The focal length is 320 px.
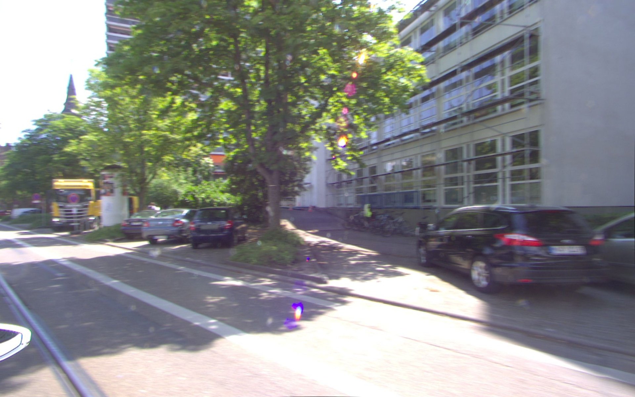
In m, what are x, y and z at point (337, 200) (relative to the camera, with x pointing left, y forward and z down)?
(-1.76, 28.72, -0.32)

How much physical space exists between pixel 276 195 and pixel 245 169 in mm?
6799

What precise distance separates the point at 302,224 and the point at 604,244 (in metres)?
16.9

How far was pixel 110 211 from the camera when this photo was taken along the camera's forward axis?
2180 centimetres

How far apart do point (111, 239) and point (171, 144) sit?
874cm

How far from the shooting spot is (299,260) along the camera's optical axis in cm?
855

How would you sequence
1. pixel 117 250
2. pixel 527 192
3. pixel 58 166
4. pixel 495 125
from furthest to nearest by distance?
pixel 58 166
pixel 495 125
pixel 117 250
pixel 527 192

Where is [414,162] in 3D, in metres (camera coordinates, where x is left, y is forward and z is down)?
(-5.57, 18.70, -2.32)

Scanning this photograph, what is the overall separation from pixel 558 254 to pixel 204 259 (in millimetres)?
8343

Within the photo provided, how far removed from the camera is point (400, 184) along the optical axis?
2005 cm

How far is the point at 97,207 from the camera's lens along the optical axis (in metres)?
24.7

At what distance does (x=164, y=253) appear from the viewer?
35.8 feet

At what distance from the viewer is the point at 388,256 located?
10318 millimetres

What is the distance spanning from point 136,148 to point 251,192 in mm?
7258

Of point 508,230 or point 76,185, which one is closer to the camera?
point 508,230

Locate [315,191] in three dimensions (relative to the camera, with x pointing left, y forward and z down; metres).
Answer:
(0.19, 28.28, -1.10)

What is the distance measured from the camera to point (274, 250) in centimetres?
867

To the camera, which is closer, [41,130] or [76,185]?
[76,185]

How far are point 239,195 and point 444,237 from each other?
566 inches

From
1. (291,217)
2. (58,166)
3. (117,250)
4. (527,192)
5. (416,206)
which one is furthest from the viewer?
(58,166)

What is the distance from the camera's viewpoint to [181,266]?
28.4 feet

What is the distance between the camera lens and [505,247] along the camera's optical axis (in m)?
5.08

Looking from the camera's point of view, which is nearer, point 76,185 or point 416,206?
point 416,206
